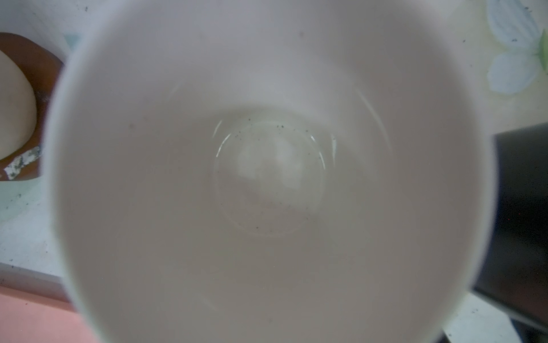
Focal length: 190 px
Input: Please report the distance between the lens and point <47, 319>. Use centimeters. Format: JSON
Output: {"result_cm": 16.0}
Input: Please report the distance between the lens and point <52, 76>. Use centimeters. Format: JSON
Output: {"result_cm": 15.1}
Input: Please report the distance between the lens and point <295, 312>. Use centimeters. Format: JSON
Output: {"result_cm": 6.9}
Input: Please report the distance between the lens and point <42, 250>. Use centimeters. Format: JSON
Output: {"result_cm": 16.3}
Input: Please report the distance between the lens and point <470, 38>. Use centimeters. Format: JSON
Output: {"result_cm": 15.7}
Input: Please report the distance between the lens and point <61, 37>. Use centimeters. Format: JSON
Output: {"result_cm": 16.1}
